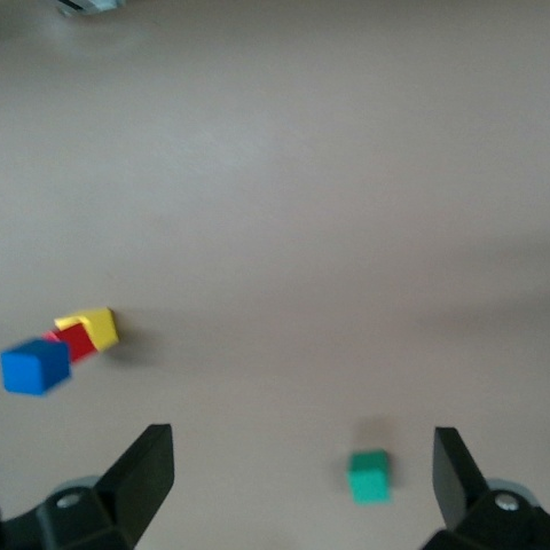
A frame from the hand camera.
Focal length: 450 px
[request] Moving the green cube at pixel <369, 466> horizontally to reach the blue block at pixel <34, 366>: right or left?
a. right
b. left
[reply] b
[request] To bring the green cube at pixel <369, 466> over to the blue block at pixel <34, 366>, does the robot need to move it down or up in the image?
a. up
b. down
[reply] a
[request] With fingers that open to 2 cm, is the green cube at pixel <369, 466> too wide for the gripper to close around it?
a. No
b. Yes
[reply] b
